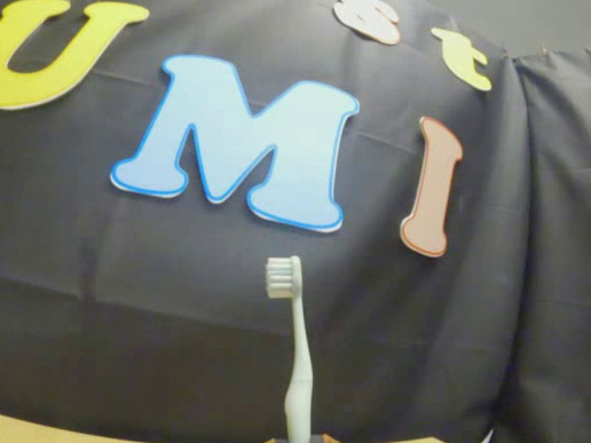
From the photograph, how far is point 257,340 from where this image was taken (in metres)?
0.584

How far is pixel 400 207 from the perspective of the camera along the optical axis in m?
0.784

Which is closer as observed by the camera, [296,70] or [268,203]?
[268,203]

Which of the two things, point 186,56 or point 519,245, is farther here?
point 519,245

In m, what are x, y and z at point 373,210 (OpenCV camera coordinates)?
(0.162, -0.030, 0.749)

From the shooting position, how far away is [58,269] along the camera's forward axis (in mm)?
465

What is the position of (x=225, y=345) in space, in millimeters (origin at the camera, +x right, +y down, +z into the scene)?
(-116, 226, 556)

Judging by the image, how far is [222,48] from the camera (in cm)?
68.1

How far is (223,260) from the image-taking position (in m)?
0.589

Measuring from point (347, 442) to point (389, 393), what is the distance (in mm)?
154

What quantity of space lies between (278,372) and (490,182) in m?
0.828

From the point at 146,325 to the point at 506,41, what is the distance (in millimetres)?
1868

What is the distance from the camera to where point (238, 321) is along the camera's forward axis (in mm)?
577

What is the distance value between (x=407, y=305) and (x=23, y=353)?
2.432ft

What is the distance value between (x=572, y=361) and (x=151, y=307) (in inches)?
38.63

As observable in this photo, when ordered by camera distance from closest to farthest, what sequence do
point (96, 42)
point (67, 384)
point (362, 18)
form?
point (67, 384), point (96, 42), point (362, 18)

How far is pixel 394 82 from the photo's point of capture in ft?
2.872

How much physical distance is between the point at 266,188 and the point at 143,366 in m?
0.399

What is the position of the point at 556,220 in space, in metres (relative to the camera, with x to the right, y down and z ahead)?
(0.778, -0.040, 0.902)

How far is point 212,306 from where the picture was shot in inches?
22.15

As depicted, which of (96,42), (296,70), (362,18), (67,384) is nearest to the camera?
(67,384)

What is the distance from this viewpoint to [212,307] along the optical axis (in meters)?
0.562

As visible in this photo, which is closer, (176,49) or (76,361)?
(76,361)
